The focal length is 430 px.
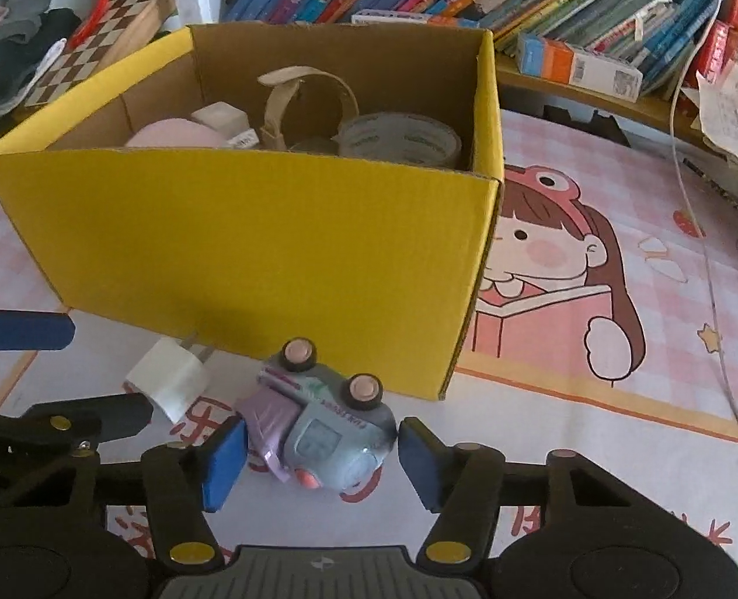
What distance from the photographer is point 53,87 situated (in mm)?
406

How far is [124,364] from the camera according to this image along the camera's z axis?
206 millimetres

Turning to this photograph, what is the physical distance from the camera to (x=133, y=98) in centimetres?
24.8

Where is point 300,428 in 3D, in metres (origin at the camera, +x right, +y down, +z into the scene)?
(-0.022, 0.042, 0.137)

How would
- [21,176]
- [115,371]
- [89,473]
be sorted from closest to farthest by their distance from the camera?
[89,473]
[21,176]
[115,371]

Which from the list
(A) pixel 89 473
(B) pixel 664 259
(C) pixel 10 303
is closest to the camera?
(A) pixel 89 473

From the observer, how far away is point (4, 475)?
0.073 metres

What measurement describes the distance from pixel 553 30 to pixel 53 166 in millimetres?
520

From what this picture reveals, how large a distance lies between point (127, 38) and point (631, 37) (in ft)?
2.046

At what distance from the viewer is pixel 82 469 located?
0.071 m

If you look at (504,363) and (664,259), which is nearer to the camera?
(504,363)

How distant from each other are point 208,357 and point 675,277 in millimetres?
316

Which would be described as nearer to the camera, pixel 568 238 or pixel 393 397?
pixel 393 397

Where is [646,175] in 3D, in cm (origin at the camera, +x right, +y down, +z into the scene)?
(28.0, -12.6, 36.1)

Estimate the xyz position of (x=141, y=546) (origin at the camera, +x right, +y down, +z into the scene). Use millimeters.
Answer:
(-94, 105, 144)

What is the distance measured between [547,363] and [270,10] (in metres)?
0.563

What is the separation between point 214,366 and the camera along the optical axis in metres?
0.206

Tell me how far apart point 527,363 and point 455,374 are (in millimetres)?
40

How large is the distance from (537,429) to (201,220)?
0.171m

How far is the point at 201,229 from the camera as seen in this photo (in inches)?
5.84

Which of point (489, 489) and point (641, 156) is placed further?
point (641, 156)

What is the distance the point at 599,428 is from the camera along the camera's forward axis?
0.617ft

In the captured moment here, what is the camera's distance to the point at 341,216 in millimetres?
131
